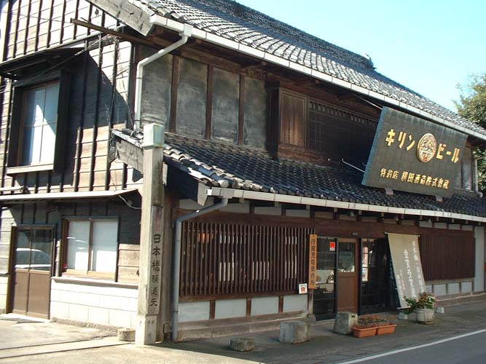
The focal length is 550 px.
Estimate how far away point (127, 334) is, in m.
9.648
